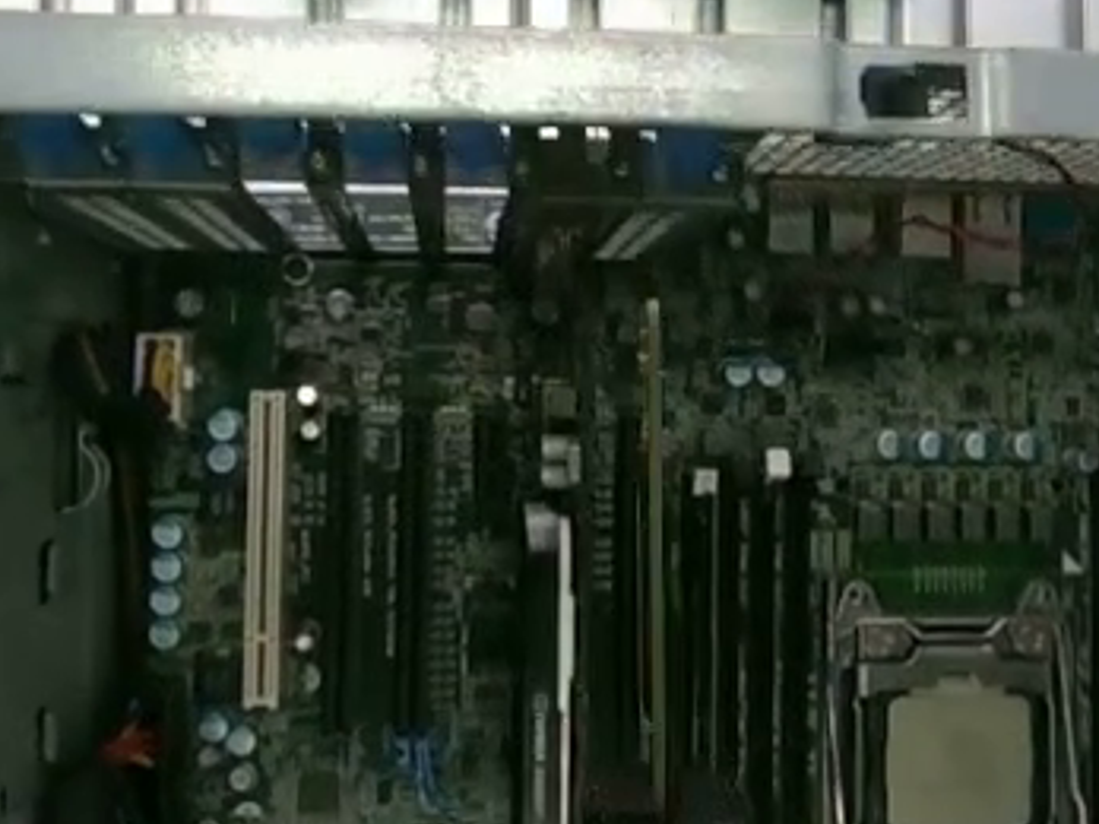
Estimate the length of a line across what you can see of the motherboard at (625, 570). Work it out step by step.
Real size ≈ 27.2 cm
Edges: (146, 599), (1085, 543)
Size in pixels = sqrt((1085 - 146)^2 + (599 - 543)^2) = 941 px
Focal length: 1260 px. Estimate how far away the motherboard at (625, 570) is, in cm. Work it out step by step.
Depth = focal length * real size / size in pixels = 1260 * 27.2 / 941 = 36.4 cm
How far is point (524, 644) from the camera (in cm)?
35.2
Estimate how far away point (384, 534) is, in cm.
35.5
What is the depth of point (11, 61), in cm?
20.5
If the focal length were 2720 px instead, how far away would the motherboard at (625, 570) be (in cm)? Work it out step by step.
Depth = focal length * real size / size in pixels = 2720 * 27.2 / 941 = 78.6 cm
